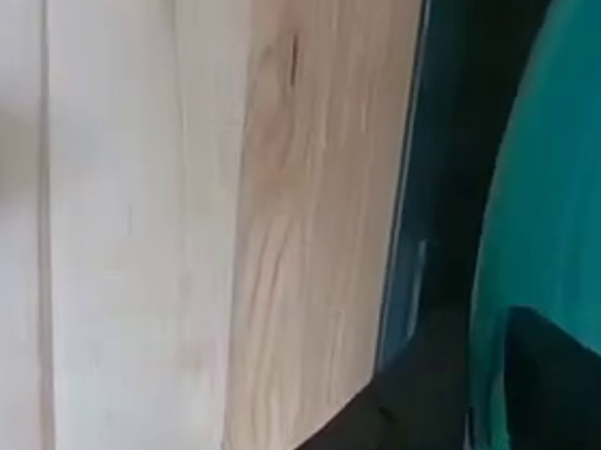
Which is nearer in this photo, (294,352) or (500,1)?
(500,1)

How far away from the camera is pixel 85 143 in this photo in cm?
16.9

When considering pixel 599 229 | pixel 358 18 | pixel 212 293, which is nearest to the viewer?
pixel 599 229

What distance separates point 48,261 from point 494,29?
0.118 metres

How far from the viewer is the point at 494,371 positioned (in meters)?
0.105

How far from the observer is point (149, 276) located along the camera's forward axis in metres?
0.177

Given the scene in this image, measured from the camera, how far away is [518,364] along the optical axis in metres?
0.090

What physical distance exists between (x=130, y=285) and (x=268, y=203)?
0.040 metres

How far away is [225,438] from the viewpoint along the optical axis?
18.9 cm

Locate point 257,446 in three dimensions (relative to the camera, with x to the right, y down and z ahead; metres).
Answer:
(-0.010, 0.058, 0.188)

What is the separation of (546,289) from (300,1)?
0.080 meters

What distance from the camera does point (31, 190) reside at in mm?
175

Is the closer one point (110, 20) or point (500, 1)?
point (500, 1)

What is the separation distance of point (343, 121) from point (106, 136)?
0.054 metres

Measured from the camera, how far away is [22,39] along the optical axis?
16.4 centimetres

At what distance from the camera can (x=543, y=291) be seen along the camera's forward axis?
0.401ft

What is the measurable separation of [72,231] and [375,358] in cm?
7.9

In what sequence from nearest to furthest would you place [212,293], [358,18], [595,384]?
[595,384] → [358,18] → [212,293]

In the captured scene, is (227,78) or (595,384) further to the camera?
(227,78)

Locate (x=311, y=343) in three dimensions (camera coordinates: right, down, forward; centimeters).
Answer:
(0.3, 2.9, 17.7)

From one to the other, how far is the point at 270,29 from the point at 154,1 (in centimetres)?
2.5

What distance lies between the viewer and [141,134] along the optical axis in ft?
0.547

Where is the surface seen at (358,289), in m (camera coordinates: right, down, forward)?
(0.015, 0.016, 0.170)
